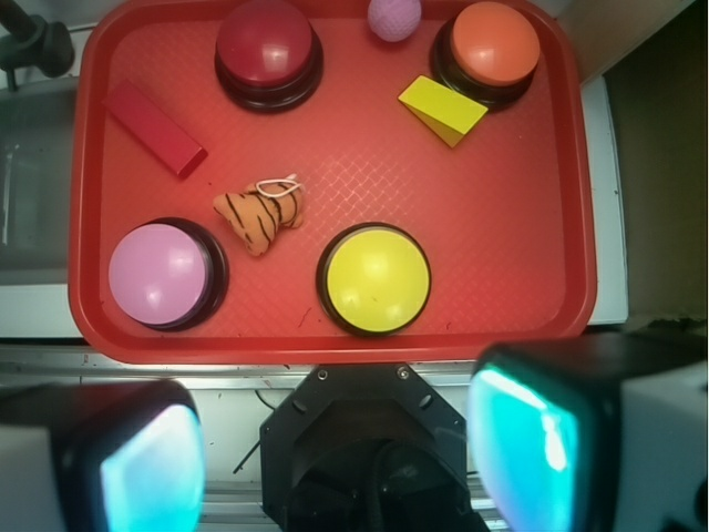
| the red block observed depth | 10.7 in |
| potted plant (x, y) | No potted plant in view |
